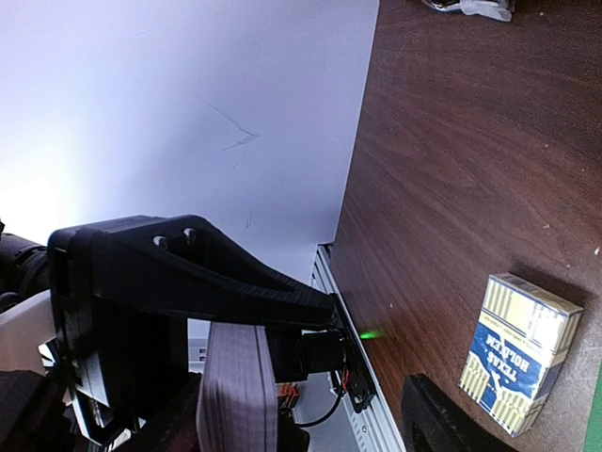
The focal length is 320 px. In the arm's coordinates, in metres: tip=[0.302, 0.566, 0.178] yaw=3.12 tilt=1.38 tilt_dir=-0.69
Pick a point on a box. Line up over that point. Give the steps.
Box: at (528, 325)
Going straight down, the gripper lands at: (562, 337)
Gap right in the image ≈ -0.024 m
Gap up in the image ≈ 0.006 m
Image right, in the arm's axes = (cos(yaw), sin(yaw)) = (cos(3.12), sin(3.12)) = (-1.000, 0.022)
Image up, in the arm's axes = (-sin(yaw), cos(yaw)) = (-0.022, -1.000)
Move = gap right * image right + gap up * image up = -0.024 * (-1.000, 0.022) + 0.006 * (-0.022, -1.000) = (0.024, -0.007) m
New position = tip + move = (0.302, 0.566) + (0.024, -0.007) = (0.326, 0.559) m
Distance to move = sqrt(0.024^2 + (-0.007)^2) = 0.025 m
Lined up before the move (within 0.02 m)? 0.025 >= 0.02, so no
